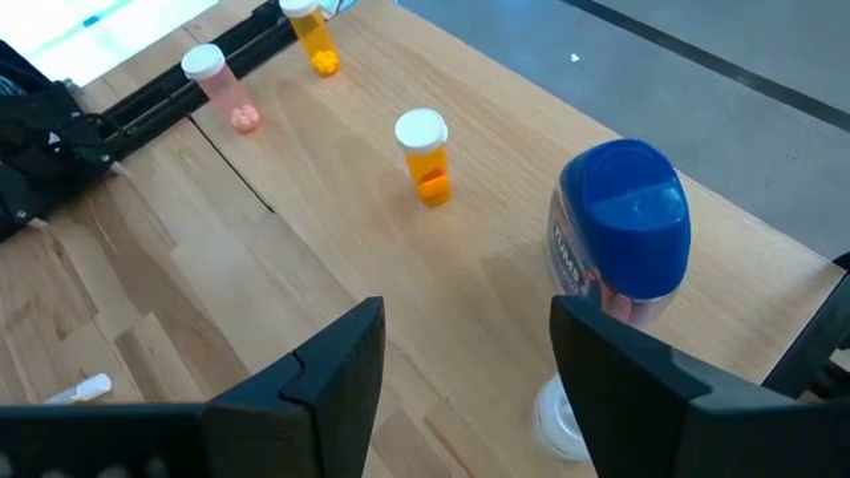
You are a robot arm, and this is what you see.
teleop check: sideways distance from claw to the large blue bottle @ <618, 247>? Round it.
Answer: 6 cm right.
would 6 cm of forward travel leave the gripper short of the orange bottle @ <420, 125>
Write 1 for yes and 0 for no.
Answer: 1
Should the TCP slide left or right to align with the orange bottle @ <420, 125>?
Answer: Left.
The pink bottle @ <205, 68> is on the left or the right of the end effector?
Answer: Left.
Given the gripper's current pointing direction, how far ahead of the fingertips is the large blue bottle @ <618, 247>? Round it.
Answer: 5 cm.
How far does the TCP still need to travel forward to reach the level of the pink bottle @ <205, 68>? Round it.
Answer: 20 cm.
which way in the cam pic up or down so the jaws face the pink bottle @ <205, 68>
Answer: Up.
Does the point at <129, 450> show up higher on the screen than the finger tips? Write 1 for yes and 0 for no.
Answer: 0.
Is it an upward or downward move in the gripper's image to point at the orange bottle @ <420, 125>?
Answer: Up.
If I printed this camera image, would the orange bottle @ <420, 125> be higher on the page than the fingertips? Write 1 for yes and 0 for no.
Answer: 1.
